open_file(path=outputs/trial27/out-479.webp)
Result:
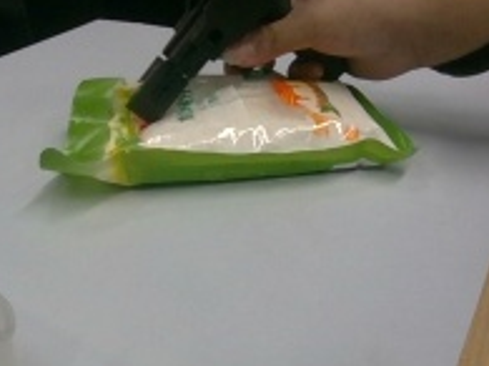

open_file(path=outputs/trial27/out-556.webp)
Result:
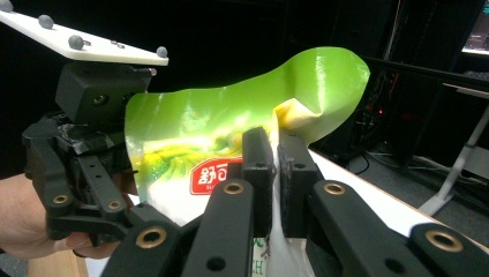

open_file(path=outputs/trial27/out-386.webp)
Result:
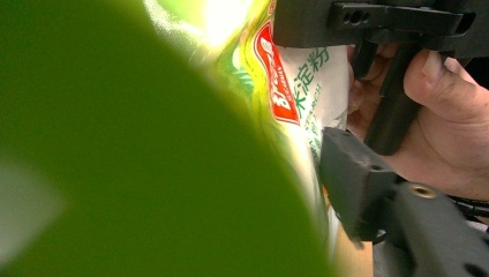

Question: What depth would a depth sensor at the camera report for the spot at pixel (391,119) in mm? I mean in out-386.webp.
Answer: 162

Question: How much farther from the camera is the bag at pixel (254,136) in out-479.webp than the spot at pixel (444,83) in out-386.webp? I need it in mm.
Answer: 211

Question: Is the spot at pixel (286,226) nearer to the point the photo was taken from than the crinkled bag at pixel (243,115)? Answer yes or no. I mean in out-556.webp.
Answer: yes

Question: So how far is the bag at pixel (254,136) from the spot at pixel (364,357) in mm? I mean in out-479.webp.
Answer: 156

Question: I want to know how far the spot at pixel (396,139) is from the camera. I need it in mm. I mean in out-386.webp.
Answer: 168

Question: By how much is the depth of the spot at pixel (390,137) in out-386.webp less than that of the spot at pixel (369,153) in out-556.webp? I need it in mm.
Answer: 1863

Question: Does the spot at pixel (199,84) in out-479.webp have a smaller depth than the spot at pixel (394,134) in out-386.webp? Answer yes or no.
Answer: no

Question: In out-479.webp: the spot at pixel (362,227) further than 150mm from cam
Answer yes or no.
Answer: yes

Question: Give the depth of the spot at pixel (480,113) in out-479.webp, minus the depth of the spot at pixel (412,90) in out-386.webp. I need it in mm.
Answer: 309

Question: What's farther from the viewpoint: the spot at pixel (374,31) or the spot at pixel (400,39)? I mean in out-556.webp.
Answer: spot at pixel (400,39)

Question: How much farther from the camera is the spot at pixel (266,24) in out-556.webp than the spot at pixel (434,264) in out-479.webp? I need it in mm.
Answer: 1210

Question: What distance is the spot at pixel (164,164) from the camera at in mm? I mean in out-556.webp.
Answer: 140

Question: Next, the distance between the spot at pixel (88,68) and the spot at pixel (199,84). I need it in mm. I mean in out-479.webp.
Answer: 216

